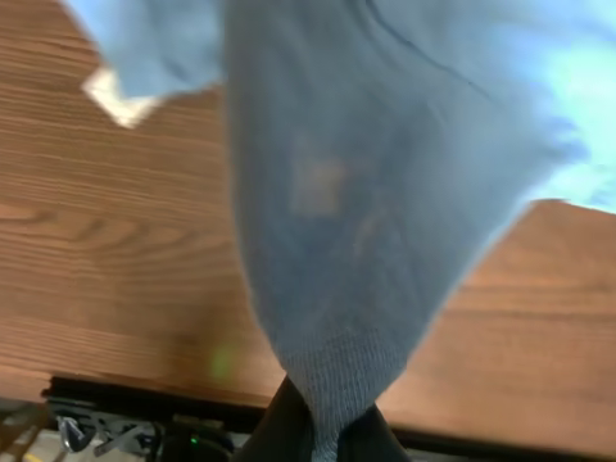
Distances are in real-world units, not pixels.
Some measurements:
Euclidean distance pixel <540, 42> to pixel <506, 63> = 0.6 inches
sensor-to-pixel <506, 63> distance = 7.1 inches
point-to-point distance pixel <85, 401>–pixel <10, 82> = 11.1 inches
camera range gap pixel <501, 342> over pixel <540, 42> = 4.7 inches
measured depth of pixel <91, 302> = 12.9 inches
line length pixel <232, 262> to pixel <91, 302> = 5.2 inches
